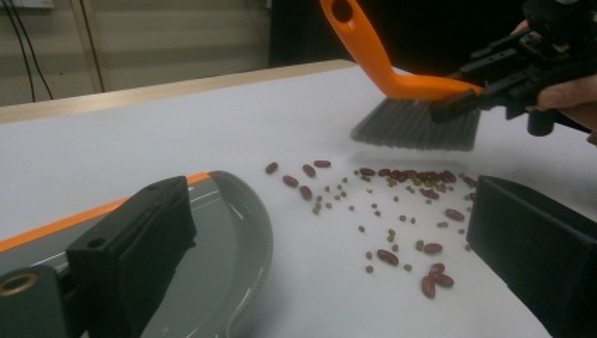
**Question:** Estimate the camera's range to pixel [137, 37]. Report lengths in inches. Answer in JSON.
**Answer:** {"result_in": 52.1}

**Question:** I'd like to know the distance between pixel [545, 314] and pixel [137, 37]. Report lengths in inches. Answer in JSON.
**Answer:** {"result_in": 62.5}

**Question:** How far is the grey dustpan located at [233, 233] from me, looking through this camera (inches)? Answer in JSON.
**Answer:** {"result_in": 8.8}

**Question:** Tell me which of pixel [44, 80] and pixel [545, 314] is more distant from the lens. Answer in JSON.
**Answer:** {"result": "pixel [44, 80]"}

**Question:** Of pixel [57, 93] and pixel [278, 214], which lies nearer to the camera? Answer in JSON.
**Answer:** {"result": "pixel [278, 214]"}

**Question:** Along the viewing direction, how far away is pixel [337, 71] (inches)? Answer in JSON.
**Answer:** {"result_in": 23.5}

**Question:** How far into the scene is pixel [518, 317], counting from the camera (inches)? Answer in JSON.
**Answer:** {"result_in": 7.7}

